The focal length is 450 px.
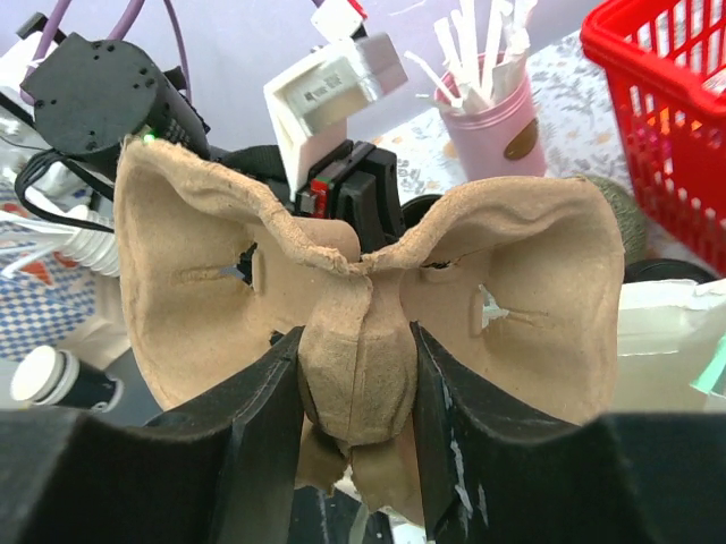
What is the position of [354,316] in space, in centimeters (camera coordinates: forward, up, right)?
(11.5, -1.0, -0.2)

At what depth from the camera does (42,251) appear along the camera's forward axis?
24.90 inches

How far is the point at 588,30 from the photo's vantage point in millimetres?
348

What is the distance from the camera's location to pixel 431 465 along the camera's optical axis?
0.095 meters

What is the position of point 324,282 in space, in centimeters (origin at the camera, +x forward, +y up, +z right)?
(12.1, -0.2, -1.0)

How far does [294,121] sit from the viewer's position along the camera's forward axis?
0.191 m

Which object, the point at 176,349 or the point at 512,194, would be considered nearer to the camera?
the point at 512,194

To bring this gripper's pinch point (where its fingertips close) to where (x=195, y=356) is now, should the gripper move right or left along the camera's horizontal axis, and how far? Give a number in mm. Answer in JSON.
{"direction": "left", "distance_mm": 63}

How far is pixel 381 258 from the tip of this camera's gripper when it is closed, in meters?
0.041

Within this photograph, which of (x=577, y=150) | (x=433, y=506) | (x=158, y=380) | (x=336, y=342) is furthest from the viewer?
(x=577, y=150)

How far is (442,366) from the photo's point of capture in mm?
103

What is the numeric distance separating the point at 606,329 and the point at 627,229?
0.988ft

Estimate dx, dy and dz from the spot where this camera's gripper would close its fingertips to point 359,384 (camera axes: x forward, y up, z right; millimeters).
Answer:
(-30, -10, 0)

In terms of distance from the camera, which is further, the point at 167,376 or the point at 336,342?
the point at 167,376

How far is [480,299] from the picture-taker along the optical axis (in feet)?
0.580

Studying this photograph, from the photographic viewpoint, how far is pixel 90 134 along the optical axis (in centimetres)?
18.2

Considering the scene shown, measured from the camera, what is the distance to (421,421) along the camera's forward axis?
0.362 ft

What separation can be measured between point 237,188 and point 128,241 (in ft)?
0.186

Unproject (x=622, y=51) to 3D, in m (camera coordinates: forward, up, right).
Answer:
(0.323, 0.165, 0.190)

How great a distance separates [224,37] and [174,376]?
2.138ft

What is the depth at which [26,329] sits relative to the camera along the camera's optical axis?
0.711 m

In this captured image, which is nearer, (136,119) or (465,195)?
(465,195)

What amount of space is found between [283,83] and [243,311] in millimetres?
96

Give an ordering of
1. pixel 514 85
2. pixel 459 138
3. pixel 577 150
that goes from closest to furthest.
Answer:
pixel 514 85
pixel 459 138
pixel 577 150

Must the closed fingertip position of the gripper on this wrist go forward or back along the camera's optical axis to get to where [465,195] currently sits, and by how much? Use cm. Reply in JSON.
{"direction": "back", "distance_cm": 2.8}

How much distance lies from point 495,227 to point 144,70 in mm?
161

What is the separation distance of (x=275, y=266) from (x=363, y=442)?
2.83 inches
